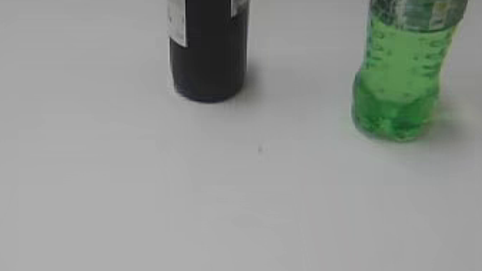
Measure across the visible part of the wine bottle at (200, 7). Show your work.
Physical size: about 5.7 cm
Edge pixels: (167, 7), (248, 7)
Size in pixels = 248 - 167 = 81 px
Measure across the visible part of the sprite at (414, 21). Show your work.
Physical size: about 5.6 cm
Edge pixels: (369, 13), (457, 29)
Size in pixels = sqrt((457 - 369)^2 + (29 - 13)^2) = 89 px
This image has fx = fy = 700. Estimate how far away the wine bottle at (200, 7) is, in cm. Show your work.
Distance from the camera = focal length * physical size / size in pixels = 700 * 5.7 / 81 = 49.3 cm
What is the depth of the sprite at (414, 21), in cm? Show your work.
Distance from the camera = focal length * physical size / size in pixels = 700 * 5.6 / 89 = 44.0 cm
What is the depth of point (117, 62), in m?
0.558
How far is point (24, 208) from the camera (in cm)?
44.6
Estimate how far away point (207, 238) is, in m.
0.432
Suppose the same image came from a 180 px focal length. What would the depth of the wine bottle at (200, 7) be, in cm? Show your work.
Distance from the camera = focal length * physical size / size in pixels = 180 * 5.7 / 81 = 12.7 cm
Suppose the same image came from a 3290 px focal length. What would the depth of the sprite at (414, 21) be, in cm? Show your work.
Distance from the camera = focal length * physical size / size in pixels = 3290 * 5.6 / 89 = 207.0 cm
